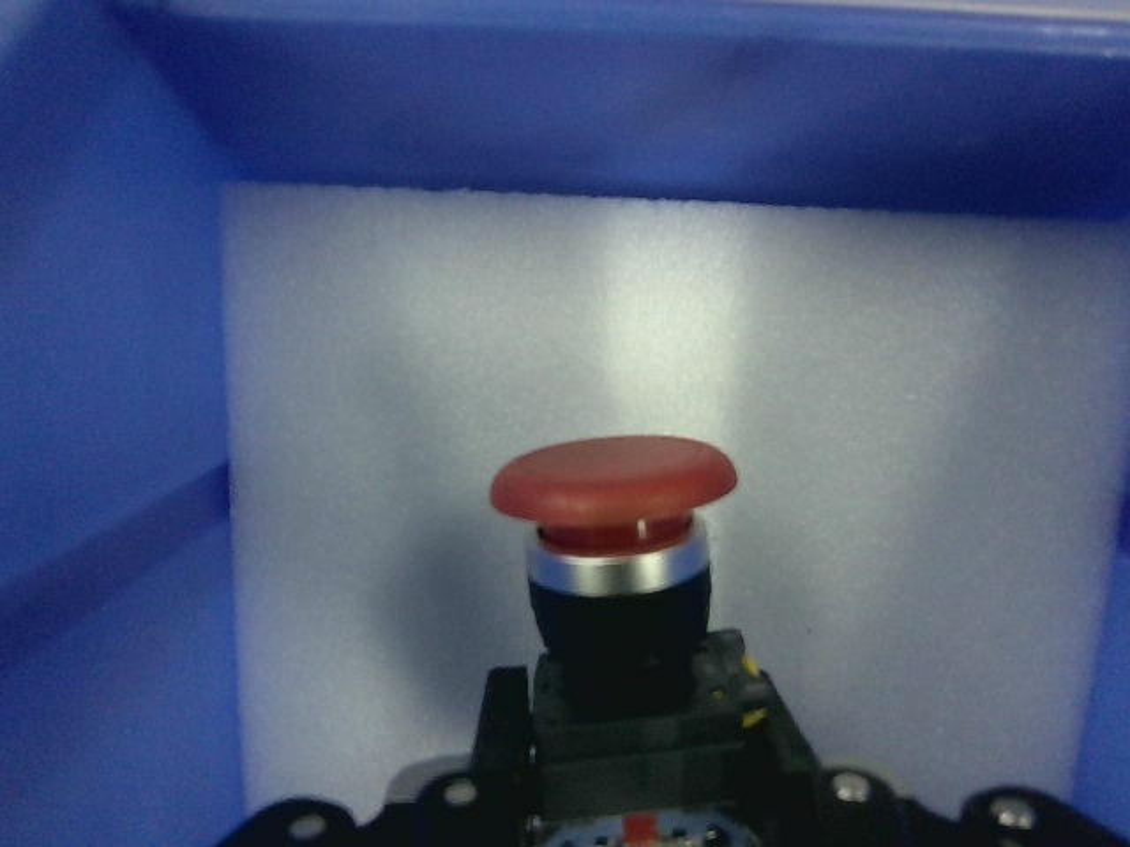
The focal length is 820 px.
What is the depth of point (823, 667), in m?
0.169
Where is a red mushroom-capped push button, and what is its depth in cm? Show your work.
Location: (597, 494)
Endpoints: (491, 500), (731, 489)
Span in the image = √((731 − 491)² + (500 − 489)²) = 240 px
Real span ≈ 4.2 cm
Distance from the camera = focal length × real span / span in the image = 820 × 4.2 / 240 = 14.3 cm
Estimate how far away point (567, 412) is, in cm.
16.1
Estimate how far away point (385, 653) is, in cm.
16.9
